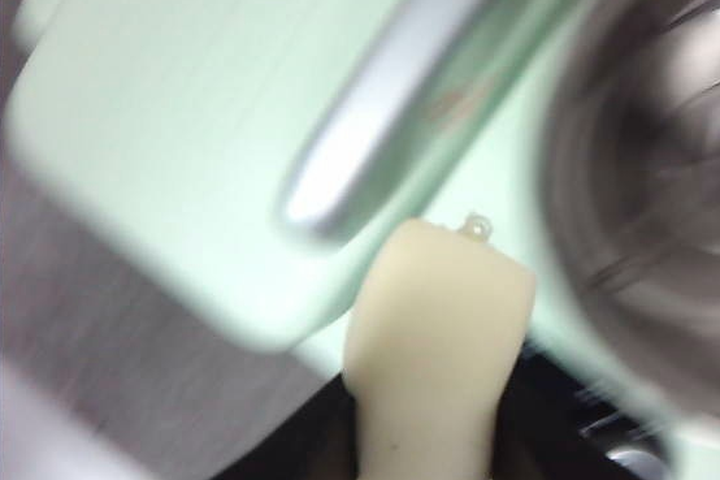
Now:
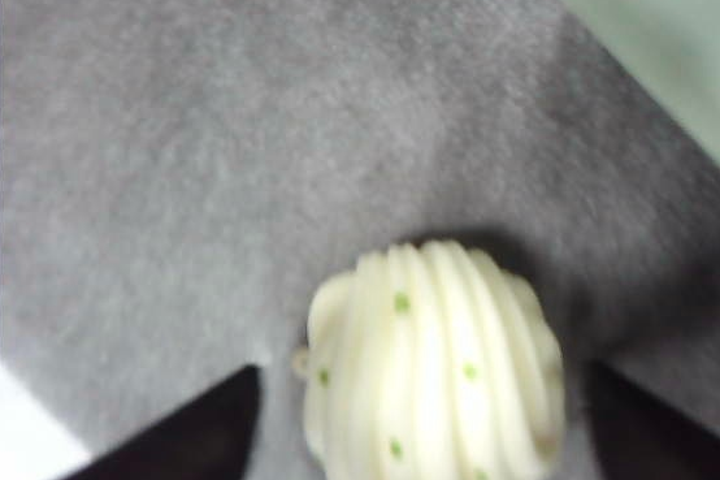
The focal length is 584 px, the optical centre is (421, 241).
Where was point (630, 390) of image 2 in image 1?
on the gripper
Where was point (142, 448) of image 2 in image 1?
on the gripper
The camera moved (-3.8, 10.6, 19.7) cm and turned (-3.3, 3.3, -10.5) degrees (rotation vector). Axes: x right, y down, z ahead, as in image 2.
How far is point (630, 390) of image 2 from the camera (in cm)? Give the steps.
In image 1: it moves with the camera, so can't triangulate
Estimated depth ≈ 10.6 cm
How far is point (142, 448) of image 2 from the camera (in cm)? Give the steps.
In image 1: it moves with the camera, so can't triangulate
Estimated depth ≈ 8.7 cm
